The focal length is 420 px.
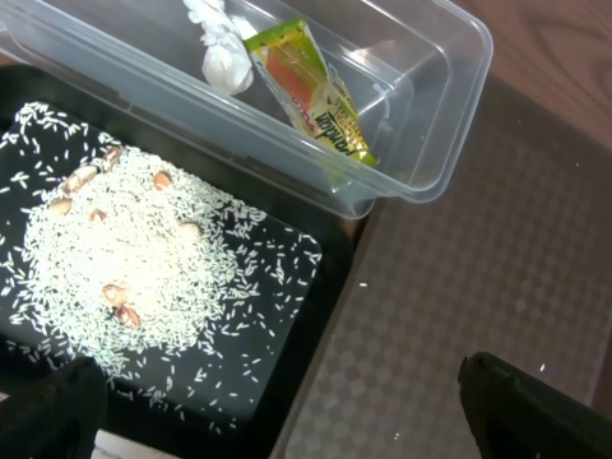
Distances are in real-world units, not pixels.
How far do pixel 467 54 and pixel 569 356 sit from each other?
0.994 ft

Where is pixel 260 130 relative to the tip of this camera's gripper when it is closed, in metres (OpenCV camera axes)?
(-0.019, -0.091, 0.142)

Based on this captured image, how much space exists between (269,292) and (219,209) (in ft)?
0.245

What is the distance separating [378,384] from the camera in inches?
13.57

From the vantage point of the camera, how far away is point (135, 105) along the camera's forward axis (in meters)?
0.285

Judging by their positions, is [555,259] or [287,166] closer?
[287,166]

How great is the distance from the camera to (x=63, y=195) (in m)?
0.281

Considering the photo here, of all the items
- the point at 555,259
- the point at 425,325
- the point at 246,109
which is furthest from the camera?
the point at 555,259

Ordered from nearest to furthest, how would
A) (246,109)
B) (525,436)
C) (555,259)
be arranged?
(525,436)
(246,109)
(555,259)

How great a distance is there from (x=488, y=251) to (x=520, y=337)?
3.33 inches

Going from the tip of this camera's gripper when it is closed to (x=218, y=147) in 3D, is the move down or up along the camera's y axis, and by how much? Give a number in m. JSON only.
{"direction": "up", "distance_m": 0.095}

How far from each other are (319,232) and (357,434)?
6.53 inches

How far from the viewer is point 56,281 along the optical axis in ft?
0.904

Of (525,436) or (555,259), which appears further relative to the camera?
(555,259)

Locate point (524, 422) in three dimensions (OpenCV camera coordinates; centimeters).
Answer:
(3.9, 3.4, 7.5)

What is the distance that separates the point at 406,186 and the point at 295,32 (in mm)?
156

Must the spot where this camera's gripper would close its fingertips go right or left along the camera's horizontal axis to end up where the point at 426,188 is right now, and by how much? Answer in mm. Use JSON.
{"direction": "right", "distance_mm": 78}

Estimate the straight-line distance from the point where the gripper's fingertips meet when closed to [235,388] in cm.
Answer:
23.5

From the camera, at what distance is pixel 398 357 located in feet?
1.154

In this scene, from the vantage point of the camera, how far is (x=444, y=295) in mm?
370

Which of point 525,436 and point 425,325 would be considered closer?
point 525,436

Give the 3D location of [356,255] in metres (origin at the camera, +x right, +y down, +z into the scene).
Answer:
(0.041, 0.022, 0.348)

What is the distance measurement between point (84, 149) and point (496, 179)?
35.5cm

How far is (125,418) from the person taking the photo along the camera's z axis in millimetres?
281

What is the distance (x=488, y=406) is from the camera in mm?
87

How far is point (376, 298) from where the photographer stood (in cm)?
35.0

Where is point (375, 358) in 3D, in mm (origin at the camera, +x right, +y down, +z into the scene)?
(57, 107, 346)
